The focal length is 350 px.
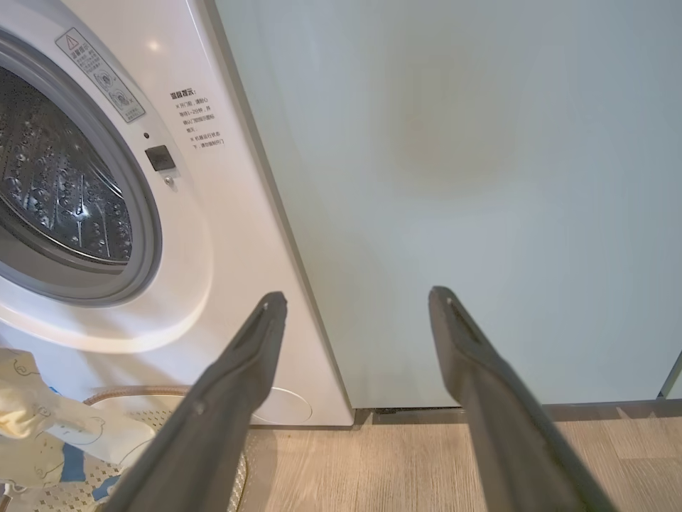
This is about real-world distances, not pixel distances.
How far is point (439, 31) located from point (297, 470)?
0.607 m

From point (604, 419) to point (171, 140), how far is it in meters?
0.691

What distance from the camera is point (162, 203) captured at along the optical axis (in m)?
0.370

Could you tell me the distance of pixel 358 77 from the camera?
0.835 ft

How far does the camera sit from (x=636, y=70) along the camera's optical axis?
225 mm

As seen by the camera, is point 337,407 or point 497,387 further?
point 337,407

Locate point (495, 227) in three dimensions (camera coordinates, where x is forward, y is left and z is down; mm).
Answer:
(312, -144, -25)

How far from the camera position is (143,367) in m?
0.530

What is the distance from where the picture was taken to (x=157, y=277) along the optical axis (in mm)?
439

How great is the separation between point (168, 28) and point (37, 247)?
1.475 ft

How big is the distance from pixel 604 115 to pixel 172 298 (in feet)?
1.625

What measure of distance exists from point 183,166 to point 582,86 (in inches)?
13.60

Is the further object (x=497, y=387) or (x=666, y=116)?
(x=666, y=116)

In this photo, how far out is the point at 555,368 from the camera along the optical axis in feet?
1.356

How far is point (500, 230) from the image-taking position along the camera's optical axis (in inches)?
12.31

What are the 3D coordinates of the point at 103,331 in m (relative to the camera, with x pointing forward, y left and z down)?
(0.523, 0.353, 0.113)

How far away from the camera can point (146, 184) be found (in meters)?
0.361

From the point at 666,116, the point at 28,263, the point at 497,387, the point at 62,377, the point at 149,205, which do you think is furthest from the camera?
the point at 62,377

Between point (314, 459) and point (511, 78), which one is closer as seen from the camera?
point (511, 78)

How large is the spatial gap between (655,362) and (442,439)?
31.1 cm

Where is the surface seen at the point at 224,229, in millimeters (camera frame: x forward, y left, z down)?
(354, 116, -26)

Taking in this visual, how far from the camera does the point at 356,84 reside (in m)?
0.258

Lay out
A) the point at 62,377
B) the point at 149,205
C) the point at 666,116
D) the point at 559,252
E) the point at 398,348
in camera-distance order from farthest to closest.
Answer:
the point at 62,377 > the point at 398,348 > the point at 149,205 > the point at 559,252 > the point at 666,116
